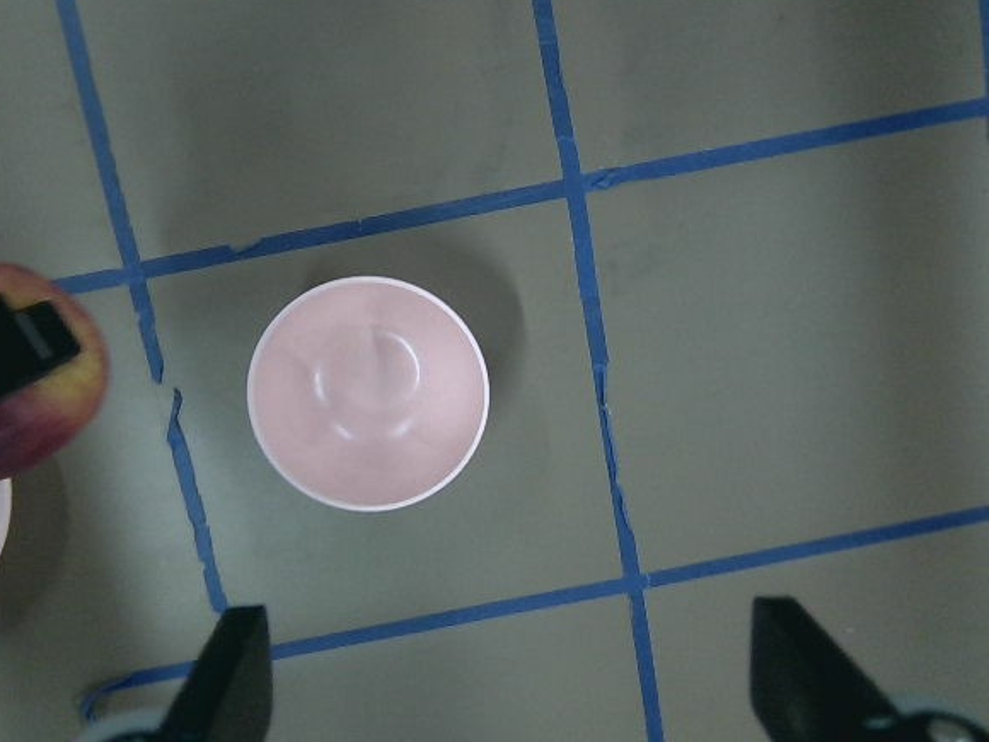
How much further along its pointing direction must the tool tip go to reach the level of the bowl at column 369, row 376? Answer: roughly 32.3cm
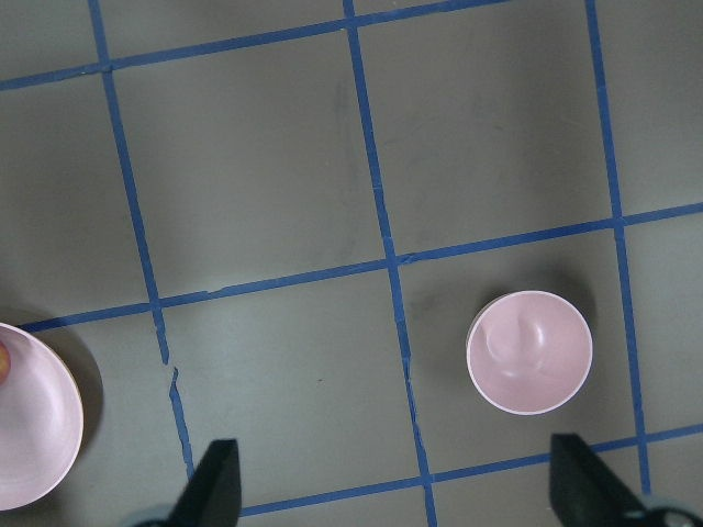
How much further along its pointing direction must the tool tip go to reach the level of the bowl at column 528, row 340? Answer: roughly 36.9cm
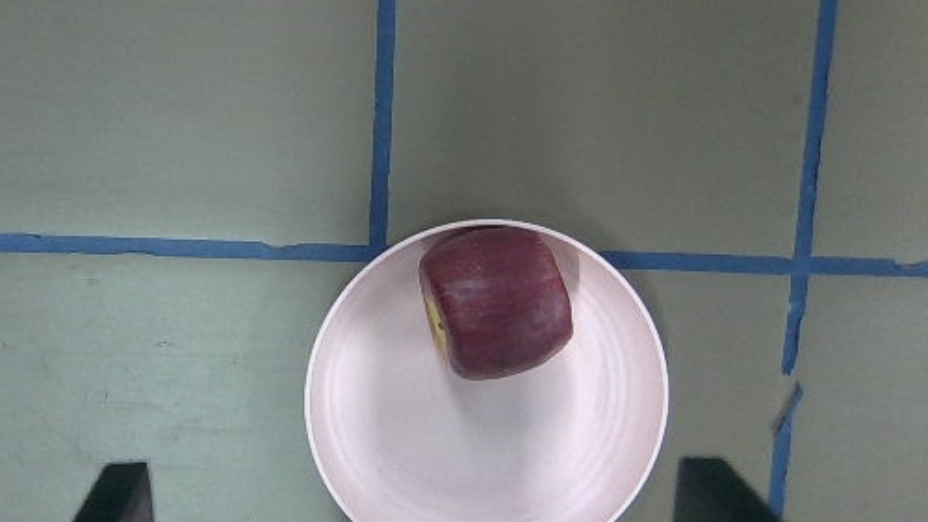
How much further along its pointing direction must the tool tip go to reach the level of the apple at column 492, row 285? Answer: roughly 26.1cm
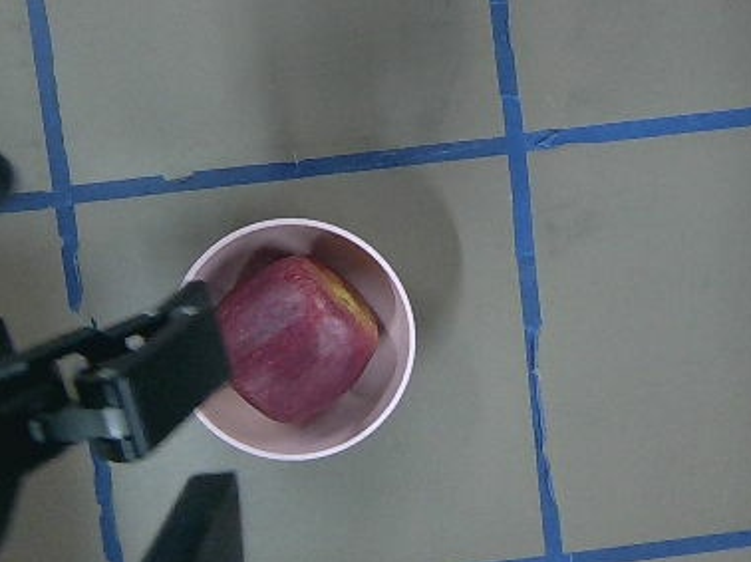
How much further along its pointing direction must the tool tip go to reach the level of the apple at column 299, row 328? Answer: roughly 29.5cm
